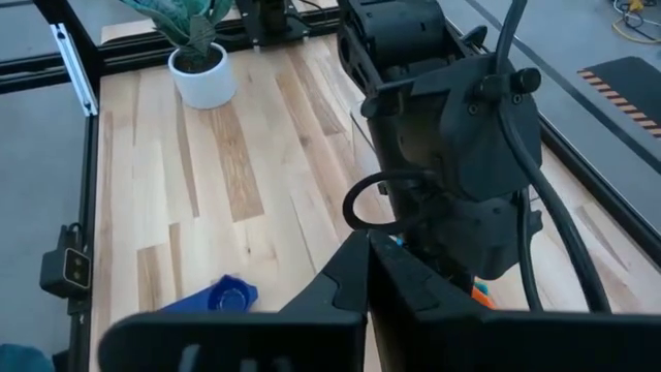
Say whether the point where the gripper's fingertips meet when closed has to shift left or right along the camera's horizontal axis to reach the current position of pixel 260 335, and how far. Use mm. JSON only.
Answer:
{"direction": "left", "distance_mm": 18}

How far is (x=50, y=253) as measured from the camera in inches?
15.38

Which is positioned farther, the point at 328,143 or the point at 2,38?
the point at 2,38

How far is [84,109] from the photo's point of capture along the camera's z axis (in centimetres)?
59.3

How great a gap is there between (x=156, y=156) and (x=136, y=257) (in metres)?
0.178

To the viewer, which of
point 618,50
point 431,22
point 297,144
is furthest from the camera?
point 618,50

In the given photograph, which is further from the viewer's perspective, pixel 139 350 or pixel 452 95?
pixel 452 95

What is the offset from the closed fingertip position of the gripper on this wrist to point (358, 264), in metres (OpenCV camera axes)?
(-0.005, 0.000, -0.030)

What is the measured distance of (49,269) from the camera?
380mm

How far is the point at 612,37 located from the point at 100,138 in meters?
3.161

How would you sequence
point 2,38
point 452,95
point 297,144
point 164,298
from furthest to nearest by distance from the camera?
point 2,38 > point 297,144 > point 164,298 > point 452,95

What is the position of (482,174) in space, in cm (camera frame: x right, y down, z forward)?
(8.1, -0.7, 18.0)

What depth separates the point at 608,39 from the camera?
235.5cm

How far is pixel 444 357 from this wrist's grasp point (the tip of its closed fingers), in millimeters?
62

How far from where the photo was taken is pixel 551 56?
223.6 cm

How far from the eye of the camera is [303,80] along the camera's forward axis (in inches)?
26.04

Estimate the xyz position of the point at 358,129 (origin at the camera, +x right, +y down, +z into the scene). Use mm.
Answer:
(44, -99, 582)

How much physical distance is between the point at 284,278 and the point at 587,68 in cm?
255.0

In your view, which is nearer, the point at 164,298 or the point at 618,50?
the point at 164,298

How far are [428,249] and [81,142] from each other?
63.0 centimetres

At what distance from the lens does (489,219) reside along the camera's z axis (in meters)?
0.219

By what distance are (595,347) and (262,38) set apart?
77.4 cm

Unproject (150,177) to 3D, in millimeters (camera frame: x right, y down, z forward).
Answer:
(-288, -15, 523)

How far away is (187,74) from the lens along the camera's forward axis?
561 mm

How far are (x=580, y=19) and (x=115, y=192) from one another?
3.249m

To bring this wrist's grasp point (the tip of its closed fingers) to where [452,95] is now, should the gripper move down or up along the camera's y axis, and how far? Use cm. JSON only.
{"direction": "up", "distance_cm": 6.6}

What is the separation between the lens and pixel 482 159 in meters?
0.179
